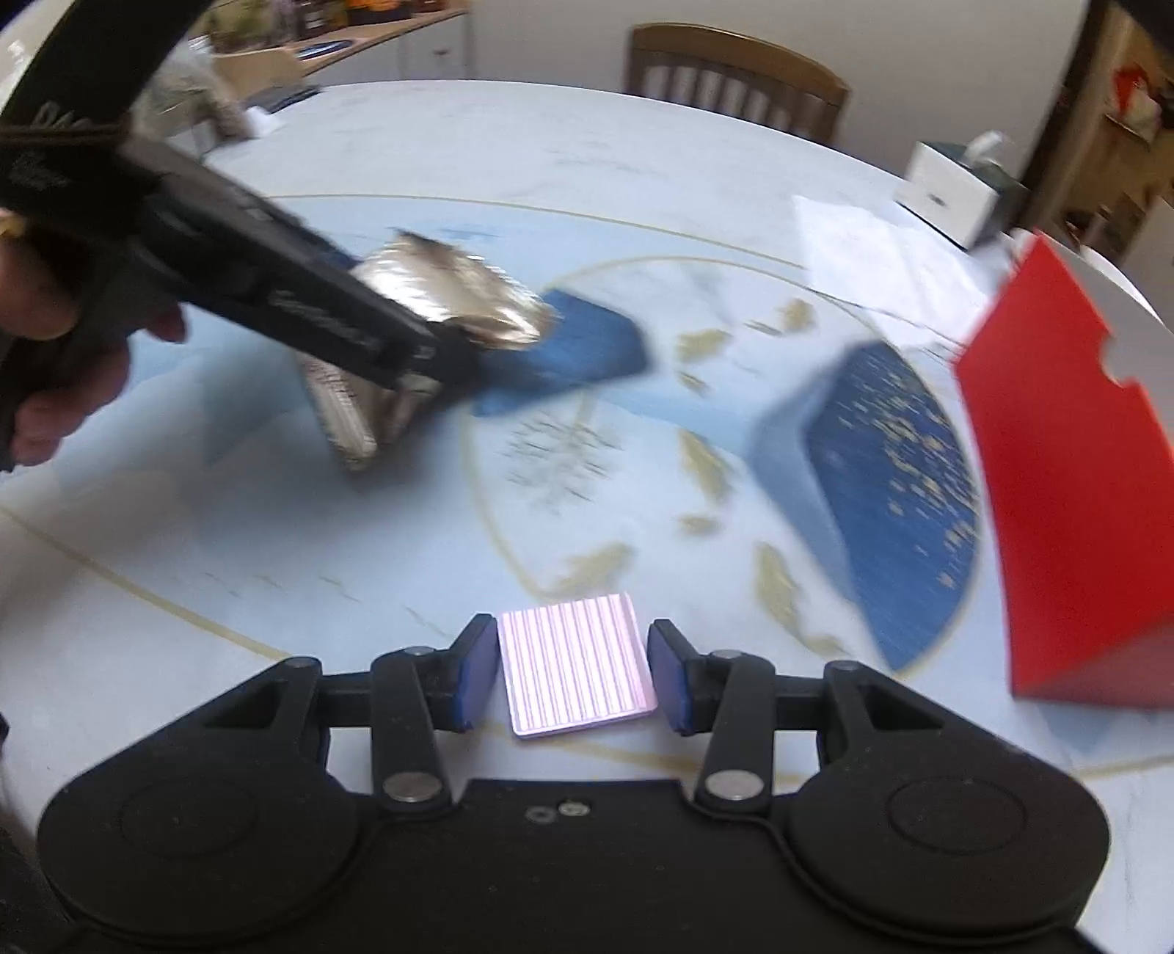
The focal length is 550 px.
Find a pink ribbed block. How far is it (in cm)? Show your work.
Pixel: (572, 660)
Edges: (565, 603), (586, 726)
Size in the image = √((586 − 565)² + (726 − 603)²) = 125 px
True size ≈ 3.7 cm
Distance from the camera = focal length × true size ÷ size in the image = 550 × 3.7 ÷ 125 = 16.3 cm
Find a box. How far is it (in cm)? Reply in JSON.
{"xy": [963, 203], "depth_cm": 34.1}
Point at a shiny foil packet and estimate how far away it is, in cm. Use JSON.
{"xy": [434, 279], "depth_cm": 19.6}
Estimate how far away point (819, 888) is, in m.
0.04
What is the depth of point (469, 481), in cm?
20.3
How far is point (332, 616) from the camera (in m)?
0.17
